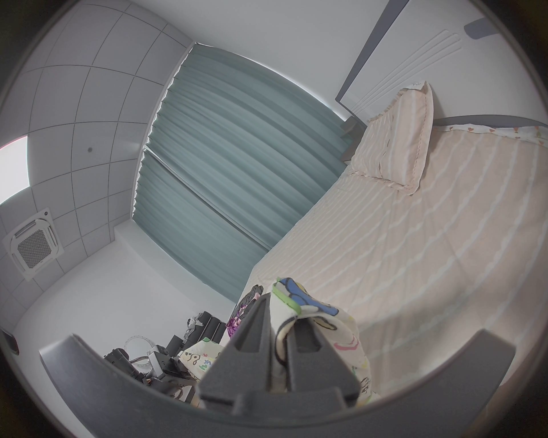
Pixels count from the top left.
Compare the depth of the surface at (244, 285) and the surface at (176, 183). Which is farther?
=> The surface at (244, 285).
Let me know the depth of the surface at (184, 230). No need to be exact.
=> 2.1 meters.
I want the one farther from the camera, the surface at (387, 315) or the surface at (178, 158).
=> The surface at (178, 158).
i need the depth for the surface at (184, 184)
No need to be exact.
=> 1.8 meters.
Looking at this photo, what's the depth of the surface at (394, 121)? No need to be exact.
=> 0.4 meters.
